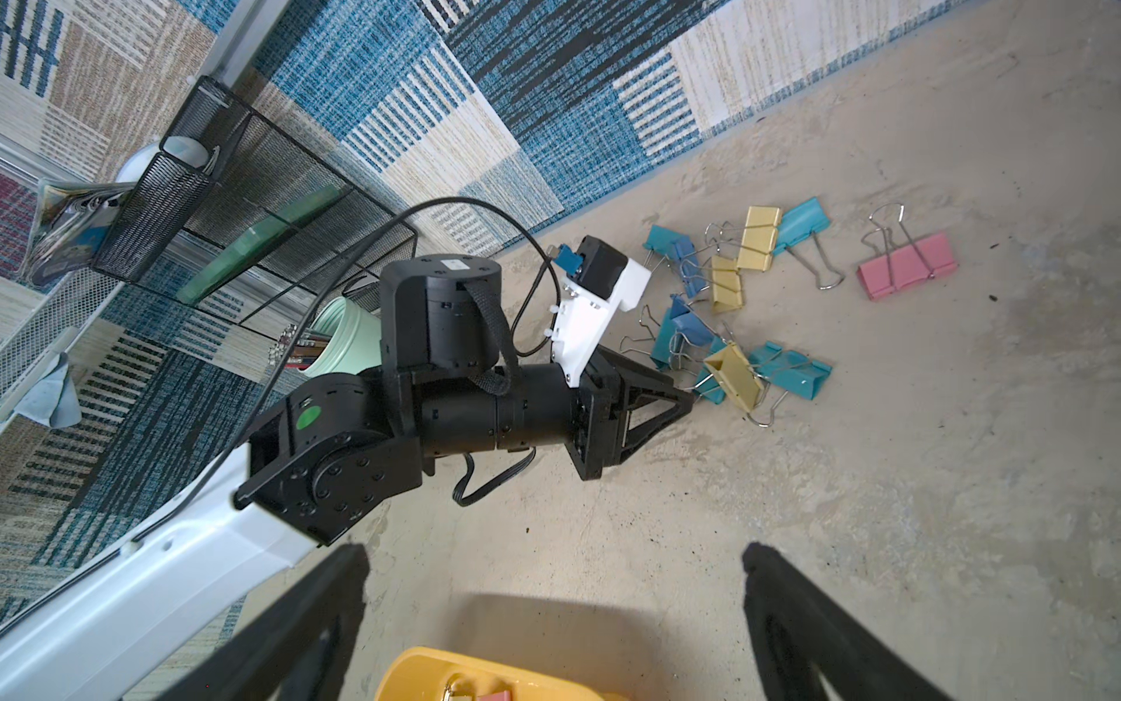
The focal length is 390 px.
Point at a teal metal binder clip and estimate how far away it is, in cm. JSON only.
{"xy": [791, 371], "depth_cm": 29.9}
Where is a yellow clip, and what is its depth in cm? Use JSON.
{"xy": [726, 363], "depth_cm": 29.6}
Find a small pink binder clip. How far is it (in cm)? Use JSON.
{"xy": [920, 261], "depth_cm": 28.2}
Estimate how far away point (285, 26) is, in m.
0.45
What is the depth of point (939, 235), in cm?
27.8
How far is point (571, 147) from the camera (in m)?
0.54
